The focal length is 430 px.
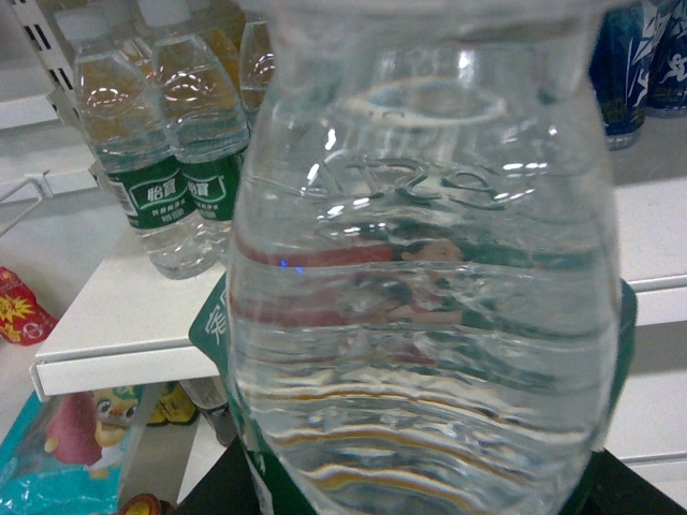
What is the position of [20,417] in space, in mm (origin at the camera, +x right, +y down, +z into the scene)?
(-467, 214, 601)

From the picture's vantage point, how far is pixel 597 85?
1.506 ft

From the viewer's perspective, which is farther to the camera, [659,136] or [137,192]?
[659,136]

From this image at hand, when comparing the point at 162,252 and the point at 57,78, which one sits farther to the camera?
the point at 57,78

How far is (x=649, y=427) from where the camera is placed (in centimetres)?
54.2

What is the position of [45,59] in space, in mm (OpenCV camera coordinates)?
(-389, -265, 541)

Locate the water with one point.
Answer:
(424, 291)

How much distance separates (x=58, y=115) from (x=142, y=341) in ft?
1.262

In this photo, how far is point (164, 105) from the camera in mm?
318

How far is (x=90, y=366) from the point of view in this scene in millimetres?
356

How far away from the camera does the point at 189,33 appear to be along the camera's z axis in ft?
0.994

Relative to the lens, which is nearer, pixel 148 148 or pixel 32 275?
pixel 148 148

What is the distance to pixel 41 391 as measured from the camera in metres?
0.364

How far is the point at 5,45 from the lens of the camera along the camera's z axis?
0.528 meters

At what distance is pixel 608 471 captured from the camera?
0.071 m

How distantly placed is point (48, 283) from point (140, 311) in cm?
50.3

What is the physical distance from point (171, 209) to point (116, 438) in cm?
34.3

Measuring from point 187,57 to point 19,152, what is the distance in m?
0.465
